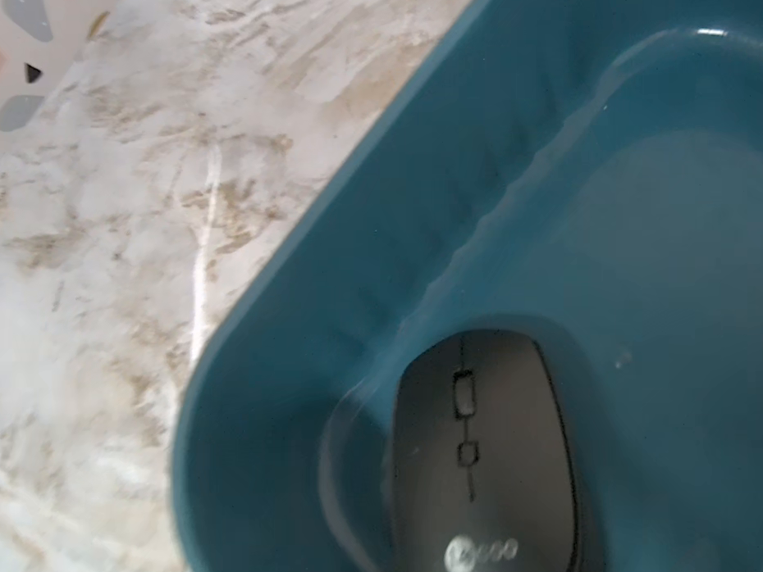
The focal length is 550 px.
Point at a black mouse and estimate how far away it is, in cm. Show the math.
Position in the image: (495, 527)
Opposite edges: (393, 536), (579, 479)
Apparent span = sqrt((579 - 393)^2 + (536 - 479)^2) = 195 px
Physical span ≈ 5.7 cm
Depth = focal length * physical span / apparent span = 550 * 5.7 / 195 = 16.1 cm
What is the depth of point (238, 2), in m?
0.302
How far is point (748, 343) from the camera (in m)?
0.167
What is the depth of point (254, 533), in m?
0.162
